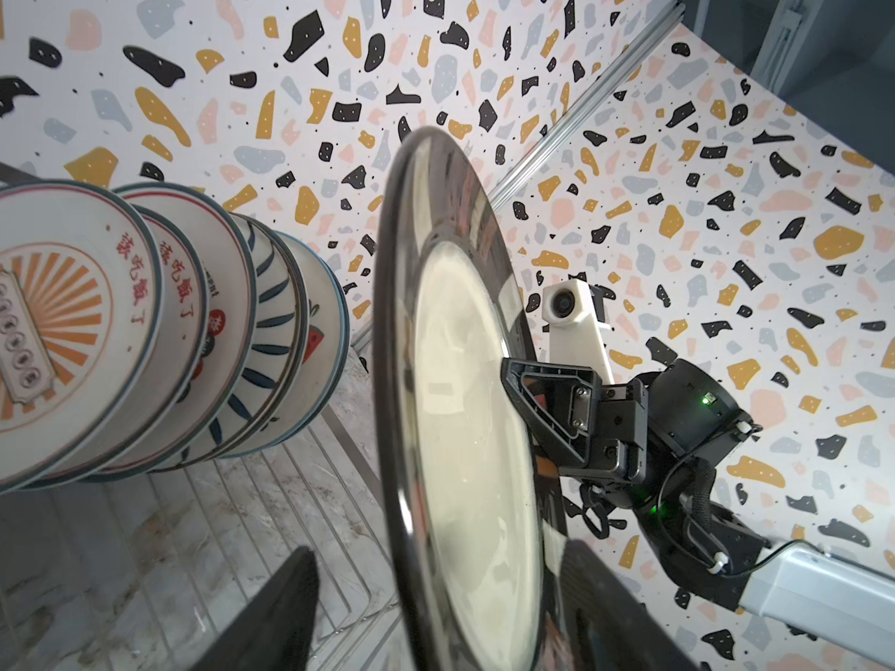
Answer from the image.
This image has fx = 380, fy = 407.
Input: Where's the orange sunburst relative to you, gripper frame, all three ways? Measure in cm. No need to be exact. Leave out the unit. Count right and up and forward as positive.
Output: -23, +2, +17
